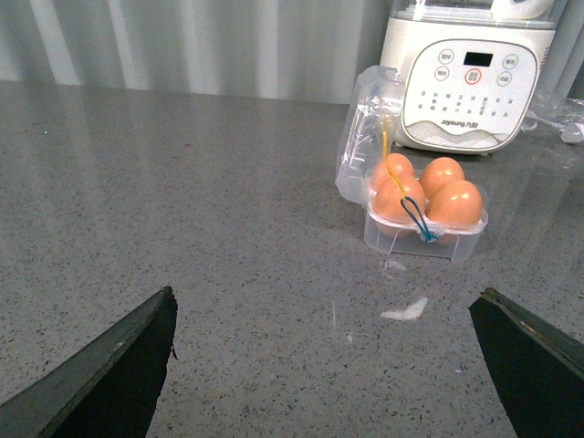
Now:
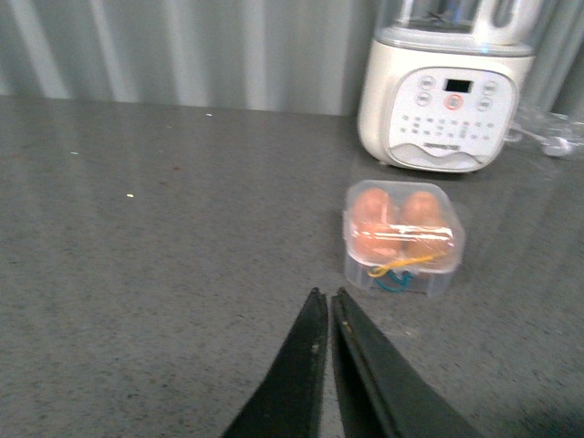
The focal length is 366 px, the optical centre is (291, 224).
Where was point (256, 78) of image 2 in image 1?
[268, 66]
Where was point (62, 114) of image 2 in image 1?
[73, 98]
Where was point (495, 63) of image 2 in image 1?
[515, 35]
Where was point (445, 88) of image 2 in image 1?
[464, 62]
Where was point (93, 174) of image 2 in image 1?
[103, 148]
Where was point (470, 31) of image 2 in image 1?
[489, 7]
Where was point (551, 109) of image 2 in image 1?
[568, 97]
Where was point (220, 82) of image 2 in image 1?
[231, 69]
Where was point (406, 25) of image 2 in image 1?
[423, 2]
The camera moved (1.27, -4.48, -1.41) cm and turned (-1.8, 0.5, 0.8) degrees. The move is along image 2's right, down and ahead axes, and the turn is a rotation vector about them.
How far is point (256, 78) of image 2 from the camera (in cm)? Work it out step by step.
Same point in image 1: (268, 66)
Lens distortion: small
Without the rotation = (268, 66) rotated by (1.8, -0.5, -0.8) degrees = (262, 52)
Disparity in y = 52 - 78 = -26 px
Pixels from centre = 52 - 224 = -172 px
Depth = (focal length · move down - pixels from centre · move ahead) / disparity = (366 · (-4.48) - (-172) · (-1.41)) / (-26) = (-1639.68 - 242.52) / (-26) = -1882.2 / (-26) = 72.4 cm
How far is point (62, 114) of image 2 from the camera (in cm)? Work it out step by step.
Same point in image 1: (73, 98)
Lens distortion: small
Without the rotation = (73, 98) rotated by (1.8, -0.5, -0.8) degrees = (64, 87)
Disparity in y = 87 - 114 = -27 px
Pixels from centre = 87 - 224 = -137 px
Depth = (focal length · move down - pixels from centre · move ahead) / disparity = (366 · (-4.48) - (-137) · (-1.41)) / (-27) = (-1639.68 - 193.17) / (-27) = -1832.85 / (-27) = 67.9 cm
